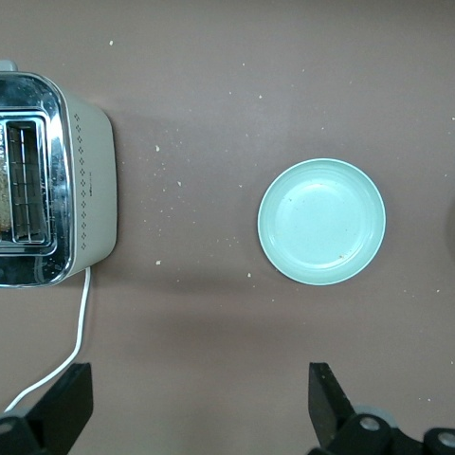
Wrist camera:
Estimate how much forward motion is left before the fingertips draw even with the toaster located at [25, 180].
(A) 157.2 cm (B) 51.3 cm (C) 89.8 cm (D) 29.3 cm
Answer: (D)
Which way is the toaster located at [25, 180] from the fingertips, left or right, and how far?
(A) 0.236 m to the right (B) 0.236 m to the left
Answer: (B)
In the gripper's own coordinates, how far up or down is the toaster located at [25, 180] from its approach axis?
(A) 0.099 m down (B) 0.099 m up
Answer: (B)
